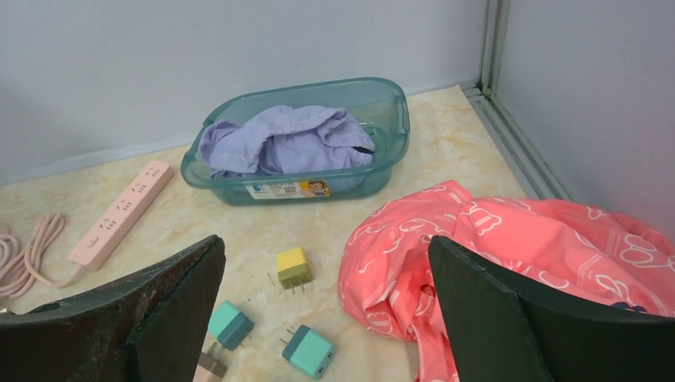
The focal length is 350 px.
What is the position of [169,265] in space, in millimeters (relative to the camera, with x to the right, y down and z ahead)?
(-50, 21, 102)

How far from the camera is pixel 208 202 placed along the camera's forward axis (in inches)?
23.91

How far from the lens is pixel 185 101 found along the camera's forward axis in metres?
0.71

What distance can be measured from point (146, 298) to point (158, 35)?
0.67m

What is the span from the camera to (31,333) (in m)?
0.05

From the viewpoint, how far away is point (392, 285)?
33.5cm

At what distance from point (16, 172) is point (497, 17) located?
1.10 meters

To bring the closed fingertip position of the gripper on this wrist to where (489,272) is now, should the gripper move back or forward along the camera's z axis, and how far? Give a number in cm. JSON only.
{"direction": "back", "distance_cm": 5.0}

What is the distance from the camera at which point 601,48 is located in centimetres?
39.7

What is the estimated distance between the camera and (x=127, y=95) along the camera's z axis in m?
0.69

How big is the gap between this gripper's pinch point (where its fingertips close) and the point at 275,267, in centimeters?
35.8

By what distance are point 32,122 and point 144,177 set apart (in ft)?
1.03

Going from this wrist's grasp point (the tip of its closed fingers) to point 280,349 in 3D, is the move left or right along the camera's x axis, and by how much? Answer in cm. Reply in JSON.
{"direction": "left", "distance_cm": 6.4}

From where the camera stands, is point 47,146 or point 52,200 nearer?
point 52,200

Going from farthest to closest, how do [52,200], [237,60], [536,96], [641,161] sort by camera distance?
[52,200] > [237,60] > [536,96] > [641,161]

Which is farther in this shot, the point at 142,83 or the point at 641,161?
the point at 142,83

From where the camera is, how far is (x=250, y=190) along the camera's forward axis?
52.7 cm

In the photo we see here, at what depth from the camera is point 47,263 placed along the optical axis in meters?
0.59

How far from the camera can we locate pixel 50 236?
62.2 centimetres

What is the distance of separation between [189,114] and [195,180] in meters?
0.26

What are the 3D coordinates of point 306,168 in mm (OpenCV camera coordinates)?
(-49, -39, 541)

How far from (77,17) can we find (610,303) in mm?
829

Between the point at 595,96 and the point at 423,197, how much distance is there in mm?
247

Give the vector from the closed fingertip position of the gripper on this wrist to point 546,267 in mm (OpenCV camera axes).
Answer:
(200, 49, 172)

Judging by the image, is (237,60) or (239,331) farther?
(237,60)

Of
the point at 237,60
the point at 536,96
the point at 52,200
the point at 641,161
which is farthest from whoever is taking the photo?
the point at 52,200

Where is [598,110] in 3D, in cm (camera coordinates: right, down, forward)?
(32.3, -10.3, 42.1)
